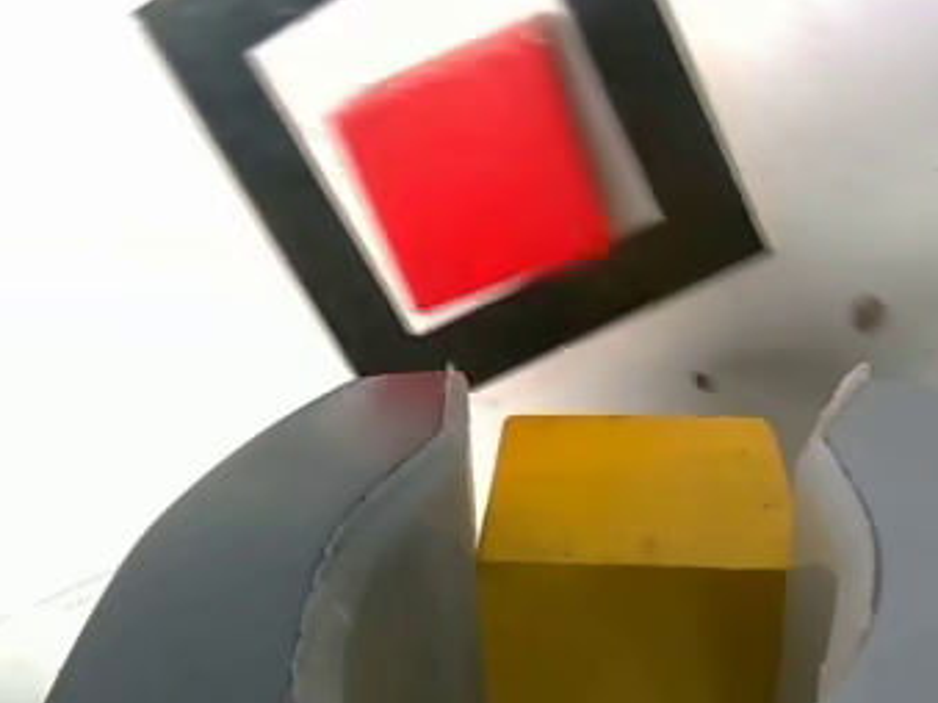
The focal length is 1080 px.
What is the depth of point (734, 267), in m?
0.24
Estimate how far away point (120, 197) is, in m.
0.24
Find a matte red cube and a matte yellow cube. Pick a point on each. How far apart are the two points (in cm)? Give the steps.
Matte red cube: pixel (466, 148), depth ≈ 19.0 cm
Matte yellow cube: pixel (687, 621), depth ≈ 12.3 cm
Difference across the image ≈ 7.9 cm
Depth difference = 19.0 - 12.3 = 6.7 cm
Straight-line distance = sqrt(difference across the image^2 + depth difference^2) = sqrt(7.9^2 + 6.7^2) = 10.4 cm
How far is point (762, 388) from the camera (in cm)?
24.9
